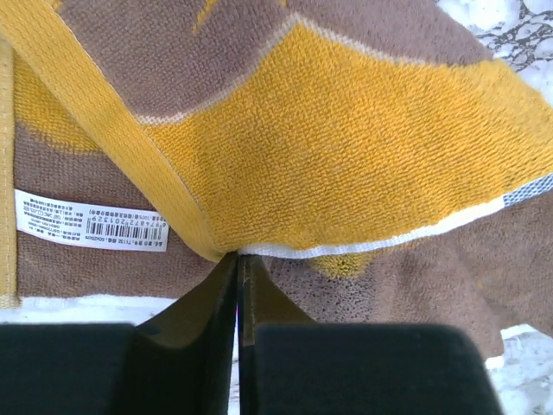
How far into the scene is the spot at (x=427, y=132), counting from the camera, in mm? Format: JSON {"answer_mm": 123}
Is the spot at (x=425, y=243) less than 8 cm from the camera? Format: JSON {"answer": false}
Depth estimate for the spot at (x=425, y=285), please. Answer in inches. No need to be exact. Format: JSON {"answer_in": 7}
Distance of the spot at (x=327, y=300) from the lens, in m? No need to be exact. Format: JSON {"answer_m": 0.16}
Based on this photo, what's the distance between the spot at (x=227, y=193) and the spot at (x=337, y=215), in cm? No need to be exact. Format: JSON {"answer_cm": 4}
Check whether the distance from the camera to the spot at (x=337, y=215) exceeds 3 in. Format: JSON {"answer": true}
